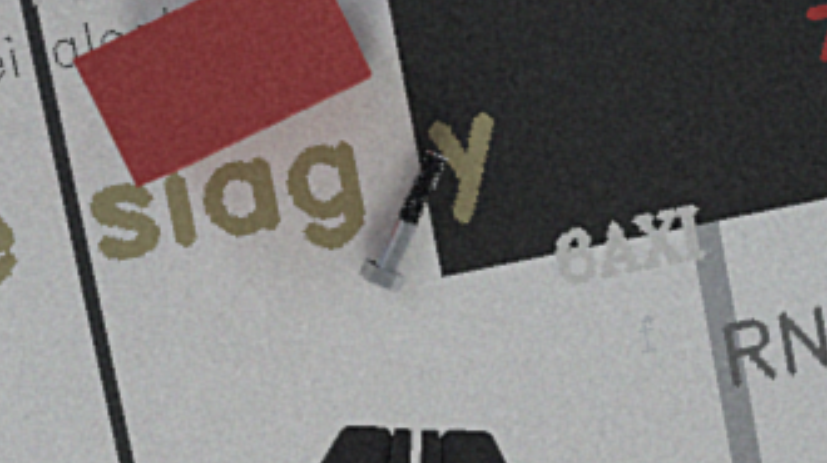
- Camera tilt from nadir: 8°
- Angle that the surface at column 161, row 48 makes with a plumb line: 90°
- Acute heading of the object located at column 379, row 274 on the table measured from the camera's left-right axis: 66°
